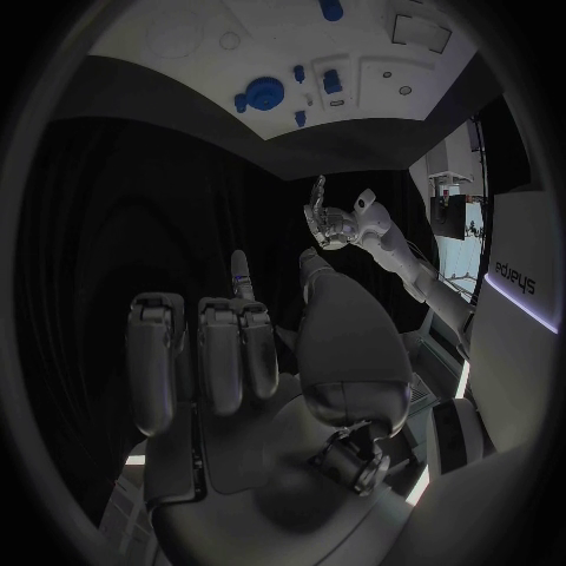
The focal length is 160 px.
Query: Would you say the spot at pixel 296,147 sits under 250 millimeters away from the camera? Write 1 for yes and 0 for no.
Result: 0
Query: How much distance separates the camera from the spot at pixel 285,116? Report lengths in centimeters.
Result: 25.5
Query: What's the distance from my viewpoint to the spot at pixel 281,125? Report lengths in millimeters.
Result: 288
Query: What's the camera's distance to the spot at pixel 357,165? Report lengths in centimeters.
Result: 54.2
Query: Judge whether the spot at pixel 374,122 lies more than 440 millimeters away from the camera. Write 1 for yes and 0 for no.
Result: 0
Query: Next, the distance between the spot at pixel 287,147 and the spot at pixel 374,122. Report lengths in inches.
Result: 9.8
